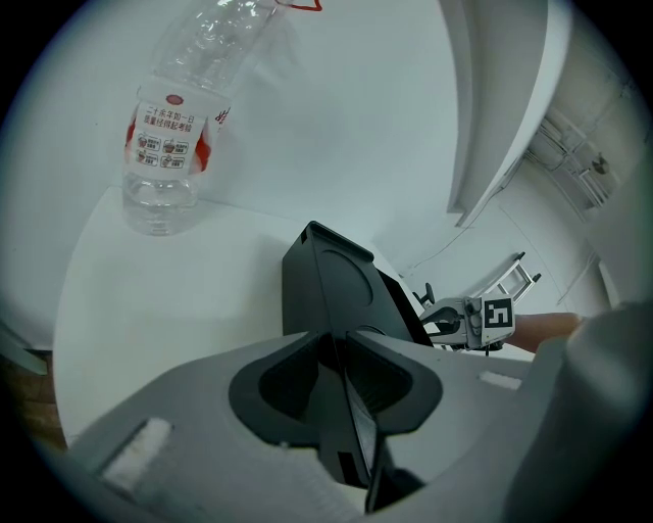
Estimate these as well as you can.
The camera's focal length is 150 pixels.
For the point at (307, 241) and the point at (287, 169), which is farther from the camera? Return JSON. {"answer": "point at (287, 169)"}
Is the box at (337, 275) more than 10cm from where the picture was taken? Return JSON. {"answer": true}
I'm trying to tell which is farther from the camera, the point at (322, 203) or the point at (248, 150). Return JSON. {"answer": "point at (322, 203)"}
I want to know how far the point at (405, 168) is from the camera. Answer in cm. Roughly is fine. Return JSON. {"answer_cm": 39}
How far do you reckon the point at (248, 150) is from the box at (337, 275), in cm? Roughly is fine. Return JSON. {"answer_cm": 21}
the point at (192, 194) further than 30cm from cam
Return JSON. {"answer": false}
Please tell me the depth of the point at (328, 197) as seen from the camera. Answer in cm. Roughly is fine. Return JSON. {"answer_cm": 34}
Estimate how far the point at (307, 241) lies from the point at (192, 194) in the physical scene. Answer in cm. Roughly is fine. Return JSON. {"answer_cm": 16}
